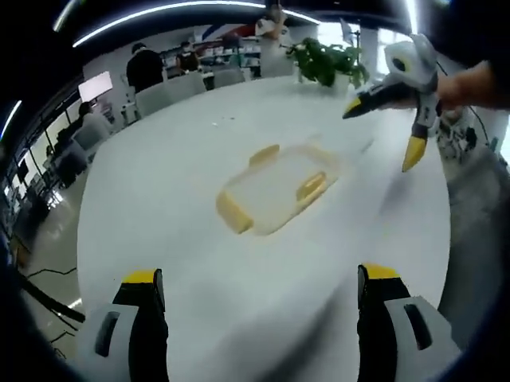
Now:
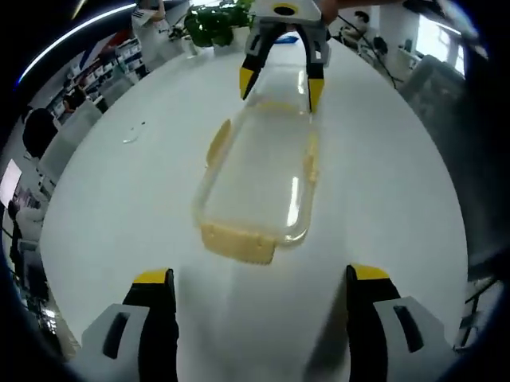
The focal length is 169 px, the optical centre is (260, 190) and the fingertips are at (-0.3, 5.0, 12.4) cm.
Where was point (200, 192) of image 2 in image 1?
[233, 179]
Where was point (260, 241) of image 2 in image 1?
[242, 215]
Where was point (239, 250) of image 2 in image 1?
[228, 215]
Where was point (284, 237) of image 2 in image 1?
[260, 224]
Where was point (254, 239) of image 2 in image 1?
[239, 212]
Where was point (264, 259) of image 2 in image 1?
[238, 228]
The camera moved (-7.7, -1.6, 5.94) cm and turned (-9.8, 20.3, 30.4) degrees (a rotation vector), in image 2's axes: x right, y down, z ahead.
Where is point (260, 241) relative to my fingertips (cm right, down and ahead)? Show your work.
Same point in image 1: (242, 215)
Lens distortion: small
Without the rotation = (242, 215) rotated by (9.8, -20.3, -30.4) degrees = (189, 211)
Disparity in x = 189 - 260 = -71 px
Pixels from centre = 189 - 260 = -71 px
Depth = (focal length · move right - pixels from centre · move ahead) / disparity = (169 · (-7.7) - (-71) · 5.94) / (-71) = (-1301.3 - (-421.74)) / (-71) = -879.56 / (-71) = 12.4 cm
Right of the camera = (x - centre x) · depth / focal length = (260 - 260) · 12.4 / 169 = 0.0 cm
Down from the camera = (y - centre y) · depth / focal length = (241 - 190) · 12.4 / 169 = 3.7 cm
From the fingertips = (right, down, depth) - fingertips = (0.0, 3.7, 12.4) - (-0.3, 5.0, 12.4) = (0.3, -1.3, 0.0) cm
Is that point where the fingertips would close? maybe
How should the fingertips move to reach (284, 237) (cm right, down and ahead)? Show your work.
Same point in image 1: (260, 224)
Lens distortion: small
Without the rotation = (260, 224) rotated by (9.8, -20.3, -30.4) degrees = (212, 208)
Disparity in x = 212 - 284 = -72 px
Pixels from centre = 212 - 260 = -48 px
Depth = (focal length · move right - pixels from centre · move ahead) / disparity = (169 · (-7.7) - (-48) · 5.94) / (-72) = (-1301.3 - (-285.12)) / (-72) = -1016.18 / (-72) = 14.1 cm
Right of the camera ≈ 2.1 cm
Down from the camera ≈ 4.1 cm
From the fingertips = (right, down, depth) - fingertips = (2.1, 4.1, 14.1) - (-0.3, 5.0, 12.4) = (2.4, -0.9, 1.7) cm
Is that point where the fingertips would close? no
